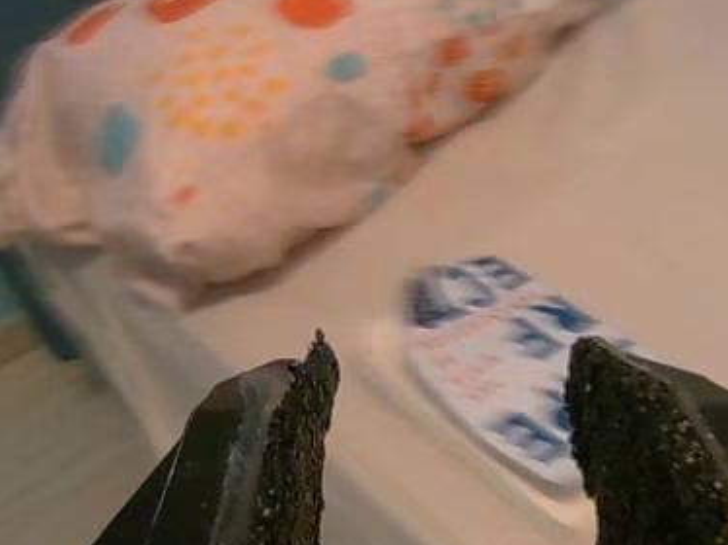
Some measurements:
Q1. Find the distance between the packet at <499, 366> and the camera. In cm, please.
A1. 51 centimeters

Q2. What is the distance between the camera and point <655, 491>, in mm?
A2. 77 millimeters

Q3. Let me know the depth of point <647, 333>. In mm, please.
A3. 530 millimeters

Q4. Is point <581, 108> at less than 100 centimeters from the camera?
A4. Yes

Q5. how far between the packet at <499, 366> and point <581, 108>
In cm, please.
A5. 36 centimeters

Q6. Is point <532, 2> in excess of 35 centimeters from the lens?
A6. Yes

